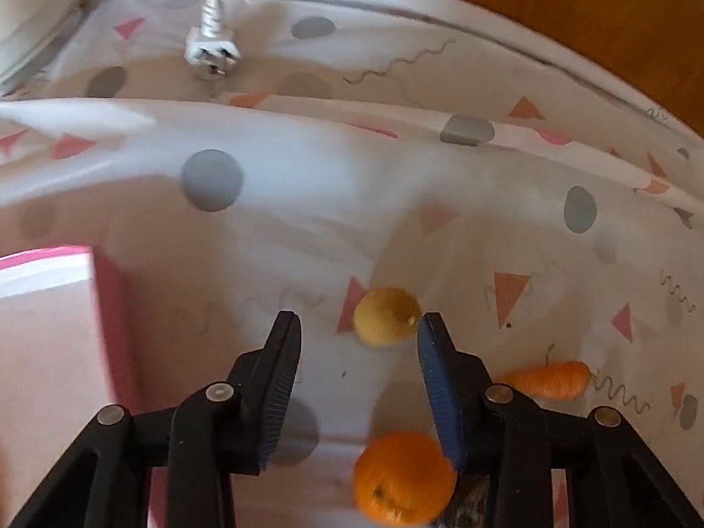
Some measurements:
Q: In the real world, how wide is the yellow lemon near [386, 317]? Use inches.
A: 1.1in
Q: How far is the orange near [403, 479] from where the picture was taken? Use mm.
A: 109mm
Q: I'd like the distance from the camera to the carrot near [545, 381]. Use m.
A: 0.160m
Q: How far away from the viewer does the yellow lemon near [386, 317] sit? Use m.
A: 0.146m
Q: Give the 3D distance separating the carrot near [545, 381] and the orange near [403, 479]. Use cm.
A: 9.5cm
